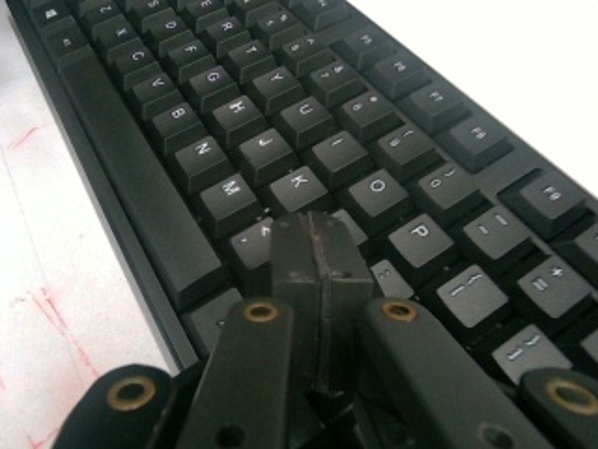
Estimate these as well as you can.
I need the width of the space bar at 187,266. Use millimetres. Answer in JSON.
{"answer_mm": 17}
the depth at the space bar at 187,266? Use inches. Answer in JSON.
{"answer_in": 4.5}
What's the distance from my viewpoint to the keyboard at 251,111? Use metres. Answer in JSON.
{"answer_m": 0.140}
